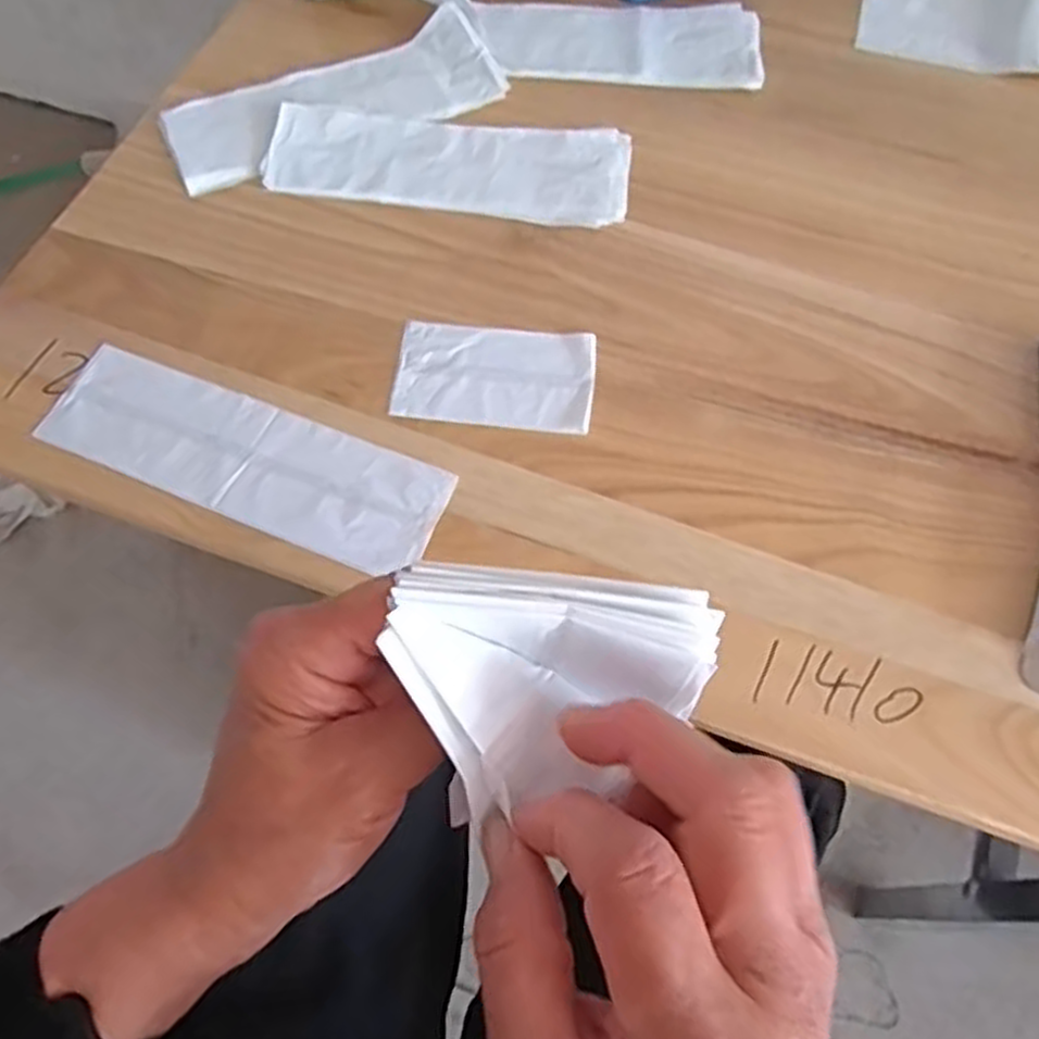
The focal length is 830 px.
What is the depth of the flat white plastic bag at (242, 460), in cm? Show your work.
Endpoints: (60, 395), (432, 535)
Physical size ≈ 23.9 cm
Apparent size = sqrt((432 - 60)^2 + (535 - 395)^2) = 397 px
Distance = focal length * physical size / apparent size = 830 * 23.9 / 397 = 50.0 cm
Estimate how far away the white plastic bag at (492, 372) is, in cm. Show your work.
Endpoints: (395, 372), (594, 388)
Physical size ≈ 12.7 cm
Apparent size = sqrt((594 - 395)^2 + (388 - 372)^2) = 200 px
Distance = focal length * physical size / apparent size = 830 * 12.7 / 200 = 52.7 cm
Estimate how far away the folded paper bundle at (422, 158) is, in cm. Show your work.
Endpoints: (264, 155), (629, 185)
Physical size ≈ 26.8 cm
Apparent size = sqrt((629 - 264)^2 + (185 - 155)^2) = 366 px
Distance = focal length * physical size / apparent size = 830 * 26.8 / 366 = 60.8 cm
